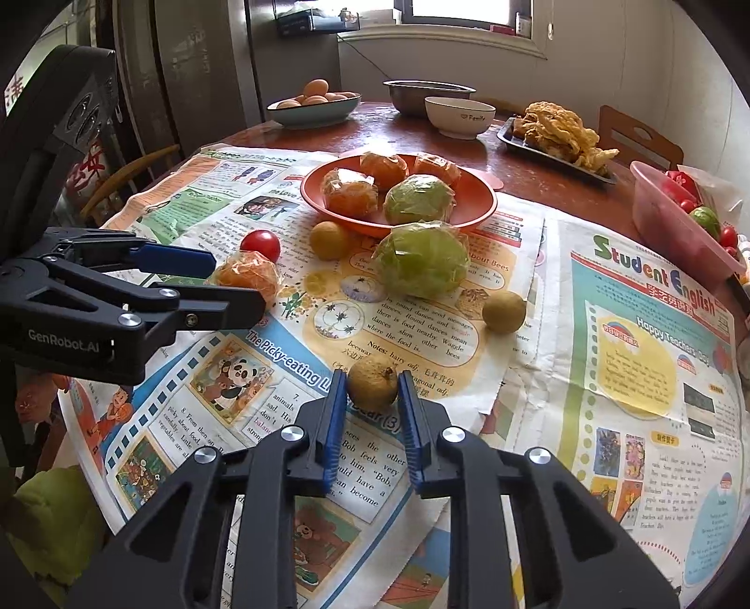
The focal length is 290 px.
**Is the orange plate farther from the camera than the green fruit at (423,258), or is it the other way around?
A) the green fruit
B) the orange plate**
B) the orange plate

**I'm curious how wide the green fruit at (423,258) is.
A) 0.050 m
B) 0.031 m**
A) 0.050 m

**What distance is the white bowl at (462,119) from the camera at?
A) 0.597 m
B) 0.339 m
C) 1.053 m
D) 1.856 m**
B) 0.339 m

